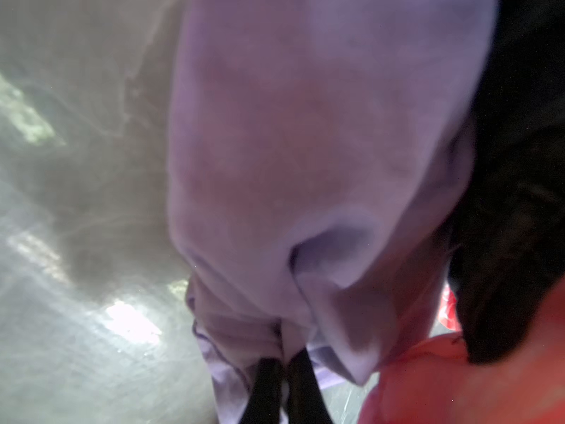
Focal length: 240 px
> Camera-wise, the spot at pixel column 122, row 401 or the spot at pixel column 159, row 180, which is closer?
spot at pixel column 159, row 180
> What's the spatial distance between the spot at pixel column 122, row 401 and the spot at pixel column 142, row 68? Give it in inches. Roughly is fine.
5
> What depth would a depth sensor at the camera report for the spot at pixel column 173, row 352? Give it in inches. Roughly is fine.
4
